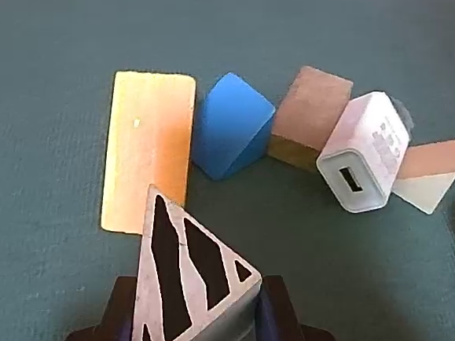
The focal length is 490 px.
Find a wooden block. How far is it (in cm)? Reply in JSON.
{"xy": [151, 112], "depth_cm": 17.1}
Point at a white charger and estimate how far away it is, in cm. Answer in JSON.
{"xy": [360, 159], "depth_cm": 17.2}
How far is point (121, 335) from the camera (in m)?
0.096
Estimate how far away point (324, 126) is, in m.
0.204
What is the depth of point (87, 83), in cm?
23.5
